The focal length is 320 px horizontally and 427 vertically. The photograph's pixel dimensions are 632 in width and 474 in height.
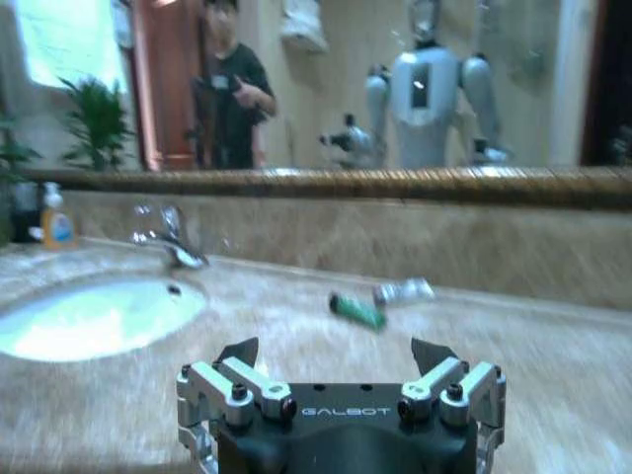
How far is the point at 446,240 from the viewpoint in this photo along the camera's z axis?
611 millimetres

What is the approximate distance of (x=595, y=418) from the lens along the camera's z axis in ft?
1.117

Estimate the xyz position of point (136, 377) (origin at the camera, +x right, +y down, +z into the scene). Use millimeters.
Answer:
(-247, 136, 433)

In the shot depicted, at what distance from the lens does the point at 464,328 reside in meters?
0.509

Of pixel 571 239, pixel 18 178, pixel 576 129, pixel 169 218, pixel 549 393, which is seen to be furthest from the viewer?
pixel 576 129

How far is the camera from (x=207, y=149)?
1718mm

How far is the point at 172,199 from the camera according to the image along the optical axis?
946mm

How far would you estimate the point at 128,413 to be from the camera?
0.378 metres

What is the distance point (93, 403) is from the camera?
0.395m

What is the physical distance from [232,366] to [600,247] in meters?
0.605

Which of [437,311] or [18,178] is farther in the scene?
[18,178]

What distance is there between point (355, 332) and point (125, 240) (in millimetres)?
905

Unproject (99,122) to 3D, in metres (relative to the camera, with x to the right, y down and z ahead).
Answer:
(-0.873, -0.359, 1.269)

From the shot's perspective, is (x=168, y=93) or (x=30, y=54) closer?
(x=30, y=54)

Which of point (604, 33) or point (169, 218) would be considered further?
point (604, 33)

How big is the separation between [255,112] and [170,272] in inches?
43.39

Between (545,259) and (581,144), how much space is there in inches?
44.13

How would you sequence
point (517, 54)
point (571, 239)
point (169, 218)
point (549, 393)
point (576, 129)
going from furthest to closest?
point (517, 54), point (576, 129), point (169, 218), point (571, 239), point (549, 393)

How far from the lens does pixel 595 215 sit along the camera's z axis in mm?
505

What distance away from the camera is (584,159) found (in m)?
1.323

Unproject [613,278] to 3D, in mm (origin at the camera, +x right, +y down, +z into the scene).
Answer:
(463, 42, 503)

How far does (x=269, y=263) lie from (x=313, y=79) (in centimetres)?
227.8

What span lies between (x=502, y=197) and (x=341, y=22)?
2.518 meters
